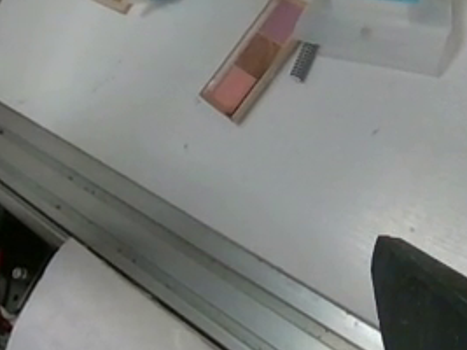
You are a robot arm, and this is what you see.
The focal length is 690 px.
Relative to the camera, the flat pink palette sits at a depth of 535 millimeters.
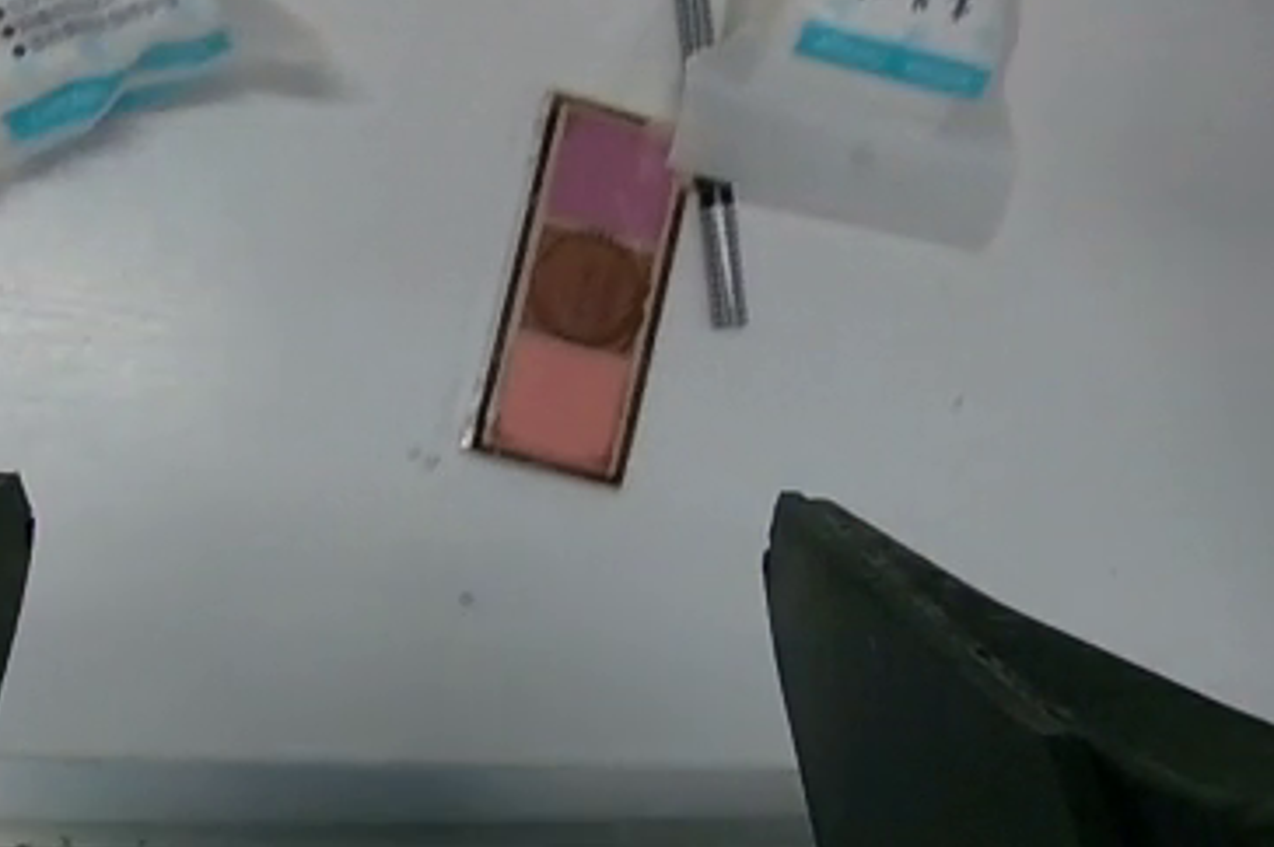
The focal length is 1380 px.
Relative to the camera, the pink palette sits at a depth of 385 millimeters.
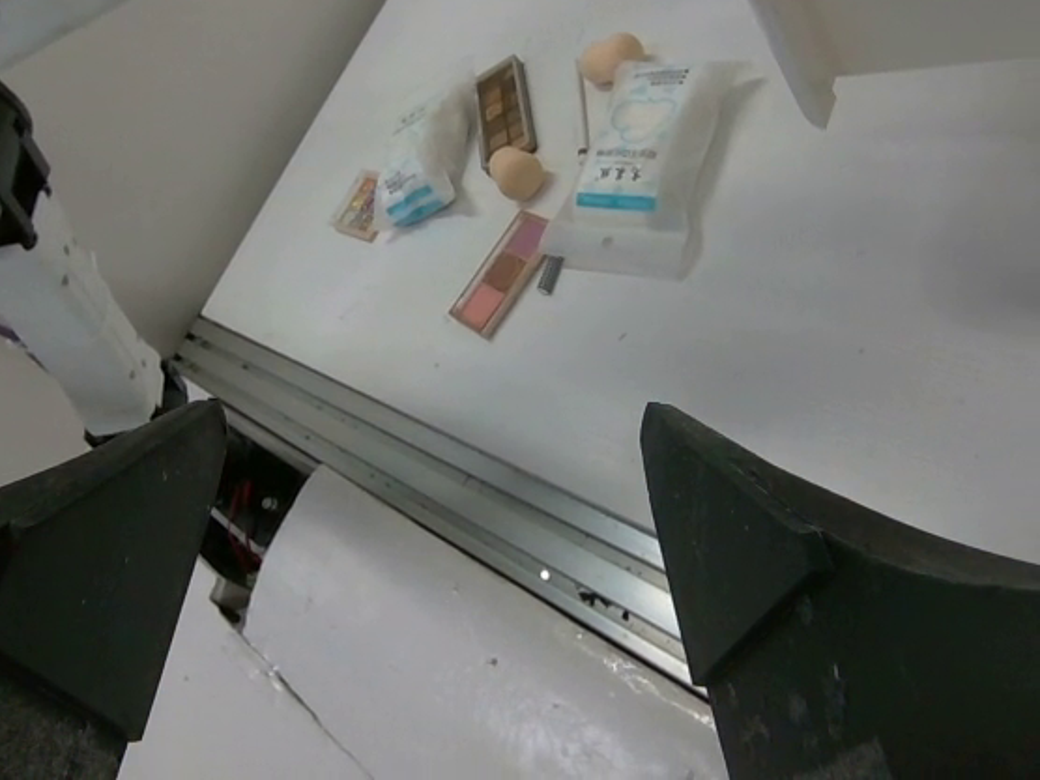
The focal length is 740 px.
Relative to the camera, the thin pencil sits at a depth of 615 millimeters.
